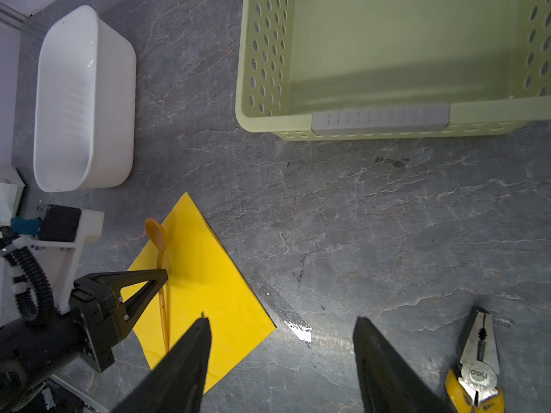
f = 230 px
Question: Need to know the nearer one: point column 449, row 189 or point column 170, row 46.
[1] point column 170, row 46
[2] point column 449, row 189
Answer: 2

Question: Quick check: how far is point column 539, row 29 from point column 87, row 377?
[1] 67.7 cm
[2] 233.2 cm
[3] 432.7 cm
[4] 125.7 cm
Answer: 1

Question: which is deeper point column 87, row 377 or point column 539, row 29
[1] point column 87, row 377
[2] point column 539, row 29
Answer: 1

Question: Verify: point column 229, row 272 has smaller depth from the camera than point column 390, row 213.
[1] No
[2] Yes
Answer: 1

